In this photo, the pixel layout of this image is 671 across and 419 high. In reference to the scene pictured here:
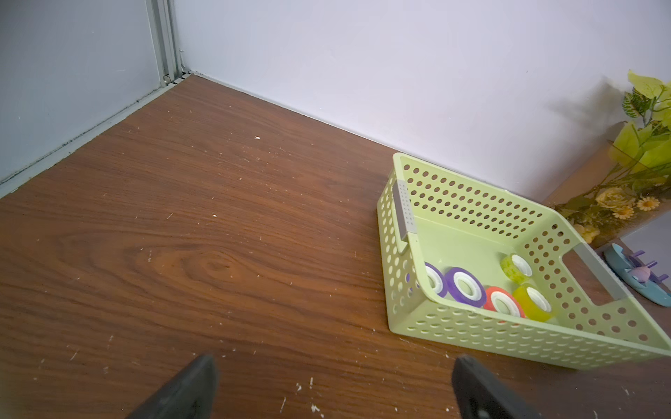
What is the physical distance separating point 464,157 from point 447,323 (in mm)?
496

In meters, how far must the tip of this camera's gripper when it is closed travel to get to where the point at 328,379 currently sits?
0.125

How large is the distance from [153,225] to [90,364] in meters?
0.119

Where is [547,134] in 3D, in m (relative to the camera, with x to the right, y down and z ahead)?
(0.481, -0.192, 0.533)

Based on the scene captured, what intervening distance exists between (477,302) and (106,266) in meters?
0.387

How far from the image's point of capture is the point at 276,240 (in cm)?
27.1

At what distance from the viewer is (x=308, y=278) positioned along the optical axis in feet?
0.828

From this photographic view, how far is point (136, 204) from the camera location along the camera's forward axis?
247mm

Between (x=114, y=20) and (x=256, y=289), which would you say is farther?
(x=114, y=20)

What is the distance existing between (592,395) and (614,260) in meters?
0.388

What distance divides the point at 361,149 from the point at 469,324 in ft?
1.180

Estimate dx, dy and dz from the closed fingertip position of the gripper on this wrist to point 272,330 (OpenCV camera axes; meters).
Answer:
(-0.057, 0.037, 0.113)

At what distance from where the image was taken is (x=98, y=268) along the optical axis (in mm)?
198

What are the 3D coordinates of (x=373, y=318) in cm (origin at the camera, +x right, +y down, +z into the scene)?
(3.9, 9.2, 24.5)

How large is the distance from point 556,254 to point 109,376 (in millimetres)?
531

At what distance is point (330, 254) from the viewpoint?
282 millimetres

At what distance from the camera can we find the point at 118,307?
18.5 cm

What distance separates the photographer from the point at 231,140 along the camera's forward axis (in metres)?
0.368

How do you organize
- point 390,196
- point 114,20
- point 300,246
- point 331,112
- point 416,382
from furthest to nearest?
1. point 331,112
2. point 114,20
3. point 390,196
4. point 300,246
5. point 416,382

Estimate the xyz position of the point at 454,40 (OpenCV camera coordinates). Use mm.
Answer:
(218, -318, 432)

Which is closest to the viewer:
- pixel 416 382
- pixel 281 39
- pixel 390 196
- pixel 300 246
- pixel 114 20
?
pixel 416 382

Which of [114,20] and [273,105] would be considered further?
[273,105]

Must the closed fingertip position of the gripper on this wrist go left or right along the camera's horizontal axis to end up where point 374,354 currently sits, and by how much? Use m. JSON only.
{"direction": "right", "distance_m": 0.036}

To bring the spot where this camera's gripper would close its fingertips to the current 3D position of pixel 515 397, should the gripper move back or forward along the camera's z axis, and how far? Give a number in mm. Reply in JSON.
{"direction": "back", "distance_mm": 25}

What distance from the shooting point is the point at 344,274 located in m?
0.269

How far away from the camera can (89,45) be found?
31.2cm

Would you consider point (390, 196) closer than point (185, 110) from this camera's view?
Yes
